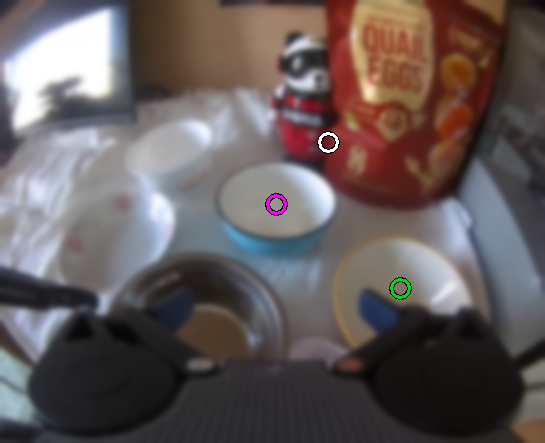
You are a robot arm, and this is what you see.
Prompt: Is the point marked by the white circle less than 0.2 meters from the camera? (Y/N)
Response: N

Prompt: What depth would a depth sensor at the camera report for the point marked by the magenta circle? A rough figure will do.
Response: 0.34 meters

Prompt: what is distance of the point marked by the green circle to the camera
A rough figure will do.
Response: 0.25 meters

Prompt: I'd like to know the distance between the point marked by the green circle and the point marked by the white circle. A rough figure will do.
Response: 0.23 meters

